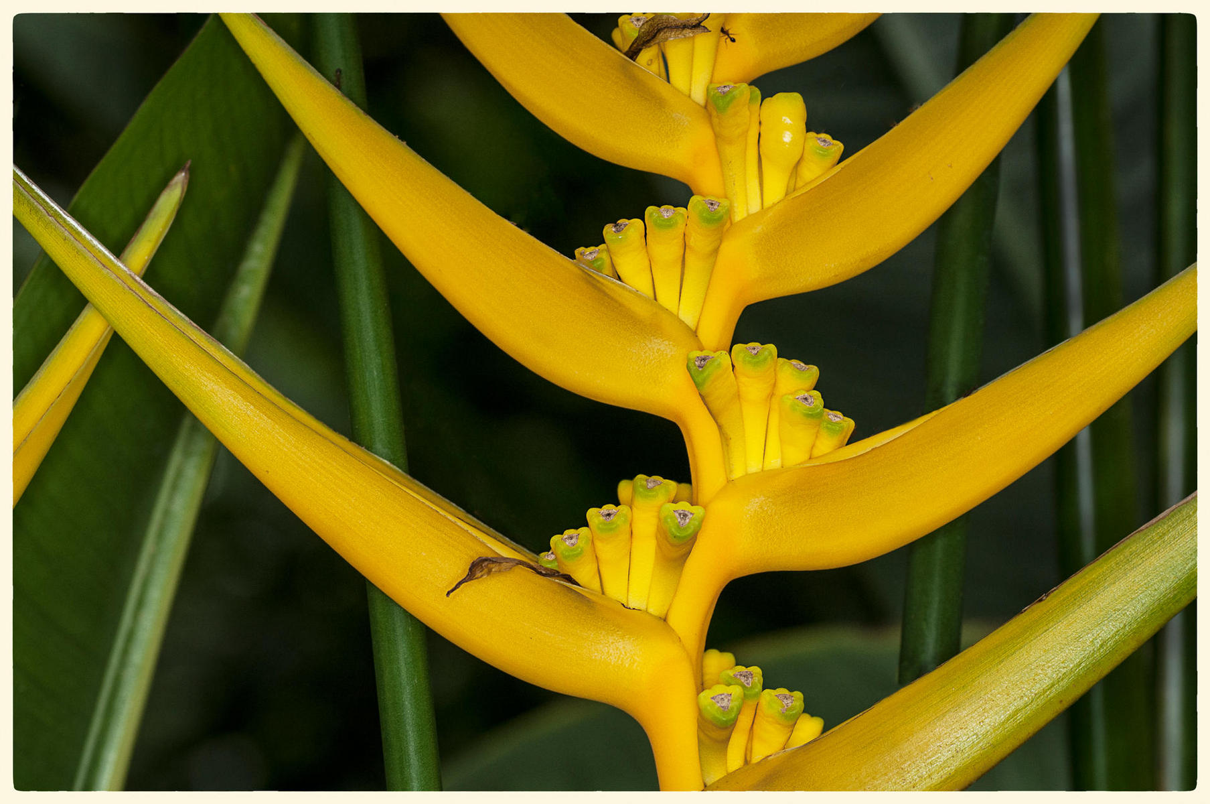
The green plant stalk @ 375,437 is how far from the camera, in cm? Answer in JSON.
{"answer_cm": 22.1}

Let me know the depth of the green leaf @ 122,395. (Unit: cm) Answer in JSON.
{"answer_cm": 23.3}

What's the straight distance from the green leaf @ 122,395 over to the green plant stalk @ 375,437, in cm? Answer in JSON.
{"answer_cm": 5.6}

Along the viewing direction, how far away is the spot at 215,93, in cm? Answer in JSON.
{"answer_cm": 23.8}

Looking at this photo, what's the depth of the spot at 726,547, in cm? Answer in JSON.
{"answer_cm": 20.4}

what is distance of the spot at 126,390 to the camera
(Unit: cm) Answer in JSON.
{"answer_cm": 23.3}

